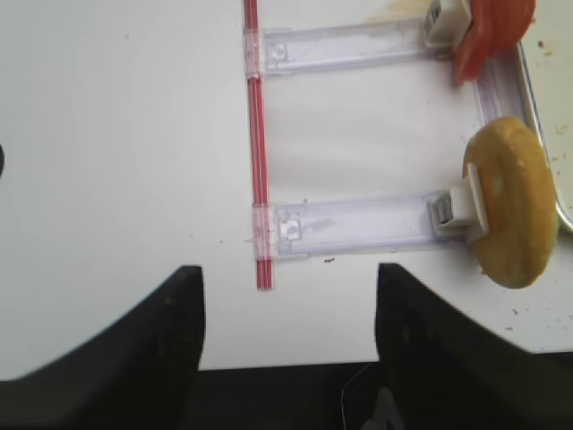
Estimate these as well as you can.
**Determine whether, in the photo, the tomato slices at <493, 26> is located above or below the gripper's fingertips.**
above

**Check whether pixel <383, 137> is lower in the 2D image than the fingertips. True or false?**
false

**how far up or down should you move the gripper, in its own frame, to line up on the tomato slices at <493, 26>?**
up 2.6in

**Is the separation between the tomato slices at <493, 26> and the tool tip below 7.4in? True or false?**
false

